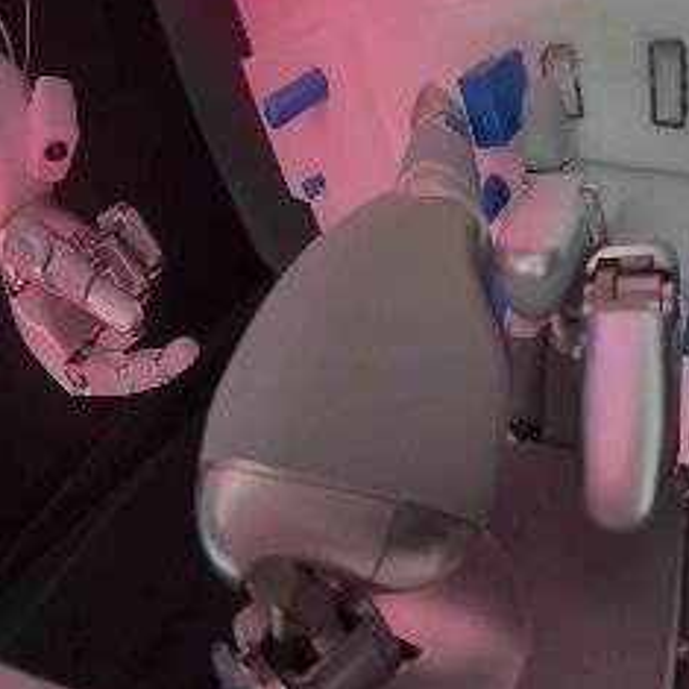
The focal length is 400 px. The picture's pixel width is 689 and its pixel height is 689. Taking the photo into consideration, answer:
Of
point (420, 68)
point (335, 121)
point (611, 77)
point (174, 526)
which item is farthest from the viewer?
point (174, 526)

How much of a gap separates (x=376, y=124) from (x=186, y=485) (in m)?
0.908

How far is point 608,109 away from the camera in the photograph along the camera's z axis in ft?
0.320

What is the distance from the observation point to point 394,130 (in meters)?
0.188

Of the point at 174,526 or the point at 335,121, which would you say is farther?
the point at 174,526

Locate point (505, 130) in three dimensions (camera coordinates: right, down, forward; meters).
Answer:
(0.051, -0.055, 0.114)

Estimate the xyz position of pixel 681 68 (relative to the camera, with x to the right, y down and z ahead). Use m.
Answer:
(0.091, -0.058, 0.071)

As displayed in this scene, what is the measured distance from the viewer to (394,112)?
7.11 inches

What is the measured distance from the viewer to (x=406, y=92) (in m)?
0.166

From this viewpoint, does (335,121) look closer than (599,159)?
No

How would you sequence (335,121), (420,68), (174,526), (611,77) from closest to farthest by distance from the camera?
(611,77) < (420,68) < (335,121) < (174,526)

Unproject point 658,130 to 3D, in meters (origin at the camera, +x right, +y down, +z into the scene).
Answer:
(0.094, -0.049, 0.088)

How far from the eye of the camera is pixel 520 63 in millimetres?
111

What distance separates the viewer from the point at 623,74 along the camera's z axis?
0.087 metres

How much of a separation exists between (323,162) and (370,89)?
2.93 inches

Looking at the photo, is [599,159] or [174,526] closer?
[599,159]

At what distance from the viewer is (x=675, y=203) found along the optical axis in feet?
0.336

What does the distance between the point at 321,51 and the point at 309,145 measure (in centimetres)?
6.6

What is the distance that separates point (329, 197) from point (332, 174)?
0.022m

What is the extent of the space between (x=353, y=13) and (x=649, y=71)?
0.447 feet

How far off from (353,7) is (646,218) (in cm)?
15.1

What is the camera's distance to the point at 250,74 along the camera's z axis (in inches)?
10.54

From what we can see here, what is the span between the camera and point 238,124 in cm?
37.8
